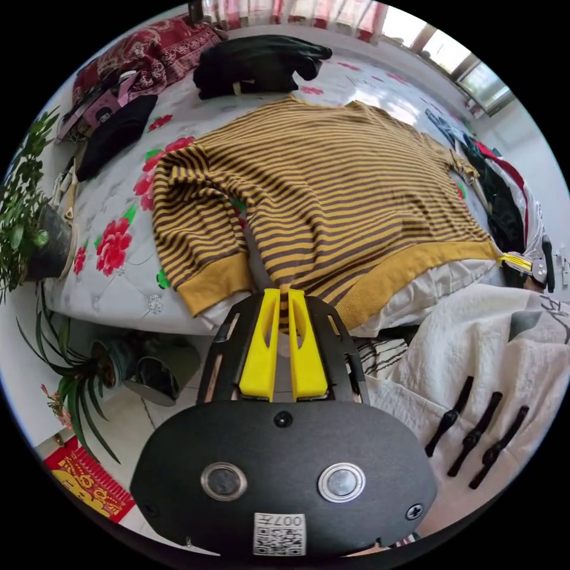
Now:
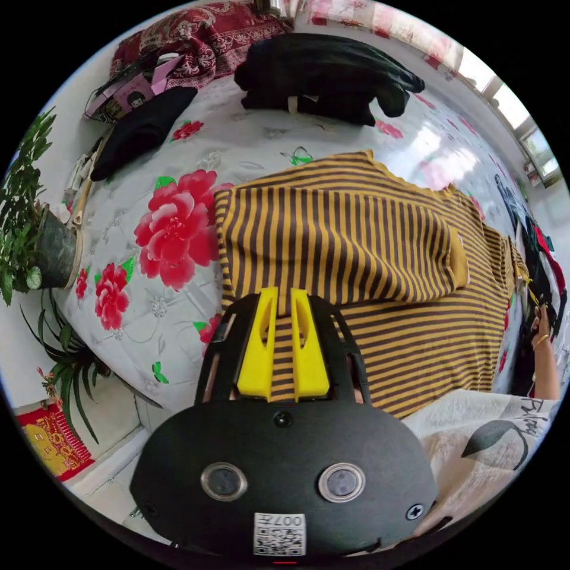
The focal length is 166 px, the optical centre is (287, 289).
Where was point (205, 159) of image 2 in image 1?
[181, 132]
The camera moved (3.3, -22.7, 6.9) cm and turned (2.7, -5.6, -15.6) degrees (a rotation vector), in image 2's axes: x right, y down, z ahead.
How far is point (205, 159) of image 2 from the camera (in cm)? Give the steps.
Same point in image 1: (181, 132)
Lens distortion: too large to triangulate
Depth by eye ≈ 27.1 cm
